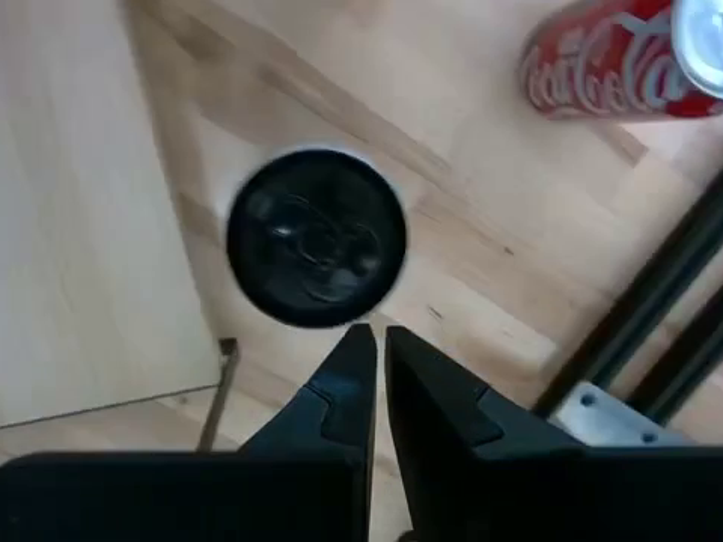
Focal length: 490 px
I'm trying to figure out if the point at (619,440) or the black-topped can @ (317,238) is closer to the camera. Which?
[a] the black-topped can @ (317,238) [b] the point at (619,440)
a

I'm trying to figure out if the point at (568,386) or the point at (306,449) is closer to the camera. Which?
[a] the point at (568,386) [b] the point at (306,449)
b

I'm trying to figure out if the point at (146,213) or the point at (387,116) is closer to the camera. Which?
[a] the point at (146,213) [b] the point at (387,116)
a

I'm trying to figure out if the point at (59,432) or the point at (94,57) is closer to the camera. Which?
[a] the point at (59,432) [b] the point at (94,57)
b

Now find how far the black-topped can @ (317,238) is from the point at (59,432).
[a] 15.5cm [b] 28.4cm [c] 52.0cm
b

